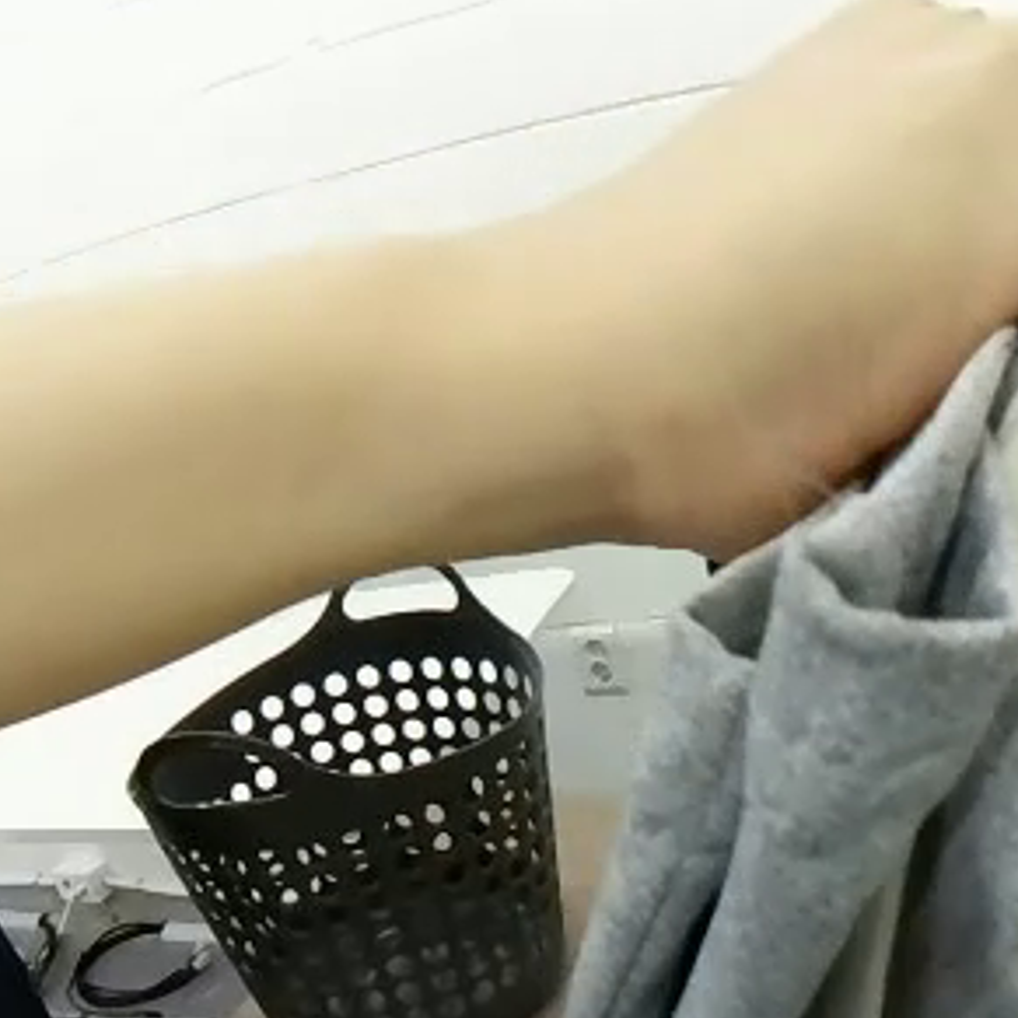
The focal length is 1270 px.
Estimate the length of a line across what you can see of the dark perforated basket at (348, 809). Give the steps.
Real size ≈ 21.4 cm
Edges: (222, 939), (545, 737)
Apparent size = sqrt((545 - 222)^2 + (939 - 737)^2) = 381 px
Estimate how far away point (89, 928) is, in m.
2.636
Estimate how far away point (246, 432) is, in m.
0.168
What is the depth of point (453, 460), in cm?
17.1
